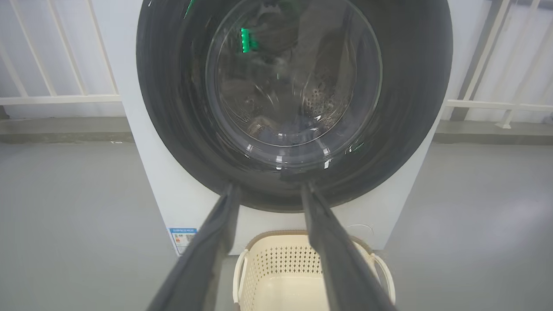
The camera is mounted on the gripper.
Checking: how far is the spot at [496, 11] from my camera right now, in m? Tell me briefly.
Somewhere near 0.884 m.
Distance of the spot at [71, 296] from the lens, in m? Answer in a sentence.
It's 0.480 m away.
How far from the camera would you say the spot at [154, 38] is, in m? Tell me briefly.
About 0.301 m from the camera.
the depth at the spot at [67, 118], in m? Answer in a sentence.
That's 1.251 m.
